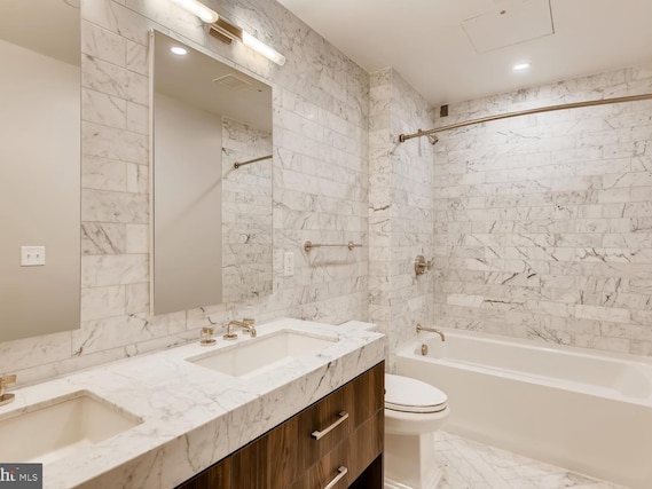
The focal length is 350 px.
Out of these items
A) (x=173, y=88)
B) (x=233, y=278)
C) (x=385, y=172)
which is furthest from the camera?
(x=385, y=172)

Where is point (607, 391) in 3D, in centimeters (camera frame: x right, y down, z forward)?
(200, 104, 244)

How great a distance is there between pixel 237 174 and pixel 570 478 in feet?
8.56

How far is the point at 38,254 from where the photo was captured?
3.47ft

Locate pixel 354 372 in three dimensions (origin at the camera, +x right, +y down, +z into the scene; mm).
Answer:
(114, 506, 1369)

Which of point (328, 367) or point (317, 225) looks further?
point (317, 225)

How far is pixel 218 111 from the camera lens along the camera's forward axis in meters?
1.62

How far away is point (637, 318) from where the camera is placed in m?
2.60

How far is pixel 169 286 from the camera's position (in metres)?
1.40

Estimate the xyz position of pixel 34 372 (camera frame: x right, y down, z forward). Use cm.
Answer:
(-87, 38, 105)

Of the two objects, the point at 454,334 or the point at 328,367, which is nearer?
the point at 328,367

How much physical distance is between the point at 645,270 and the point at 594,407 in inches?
48.0

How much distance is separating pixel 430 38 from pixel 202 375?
7.76 ft

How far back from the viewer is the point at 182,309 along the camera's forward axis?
4.76ft

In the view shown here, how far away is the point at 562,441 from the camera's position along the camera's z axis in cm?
216

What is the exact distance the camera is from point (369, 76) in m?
2.72

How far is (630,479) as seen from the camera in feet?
6.42

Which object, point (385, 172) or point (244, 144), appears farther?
point (385, 172)

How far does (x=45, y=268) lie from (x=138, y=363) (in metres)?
0.42

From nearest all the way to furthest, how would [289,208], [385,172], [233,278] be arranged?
[233,278], [289,208], [385,172]

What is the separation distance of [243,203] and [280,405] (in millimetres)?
1034

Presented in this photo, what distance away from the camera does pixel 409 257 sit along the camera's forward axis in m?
2.94

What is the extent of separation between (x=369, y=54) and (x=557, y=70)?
1513 mm
